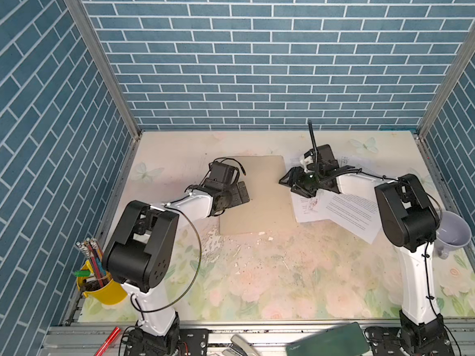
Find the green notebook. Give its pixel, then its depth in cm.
(316, 352), 73.8 cm
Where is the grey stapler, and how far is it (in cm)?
(240, 352), 72.4 cm
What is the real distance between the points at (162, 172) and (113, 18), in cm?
52.4
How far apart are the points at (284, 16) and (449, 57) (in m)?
0.591
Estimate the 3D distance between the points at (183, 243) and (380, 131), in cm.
90.1
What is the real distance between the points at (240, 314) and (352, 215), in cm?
46.2
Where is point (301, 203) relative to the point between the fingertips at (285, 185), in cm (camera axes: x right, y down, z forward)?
5.5, 6.2, -1.3
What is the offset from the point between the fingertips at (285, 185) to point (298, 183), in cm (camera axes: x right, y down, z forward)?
3.5, -1.7, -10.0
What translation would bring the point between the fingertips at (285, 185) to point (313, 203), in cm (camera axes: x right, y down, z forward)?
9.3, 6.0, -2.2
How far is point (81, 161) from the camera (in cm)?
91.5
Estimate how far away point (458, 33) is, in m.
0.965
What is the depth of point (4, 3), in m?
0.651
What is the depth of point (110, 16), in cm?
91.8
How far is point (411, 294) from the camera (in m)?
0.638
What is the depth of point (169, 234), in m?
0.512
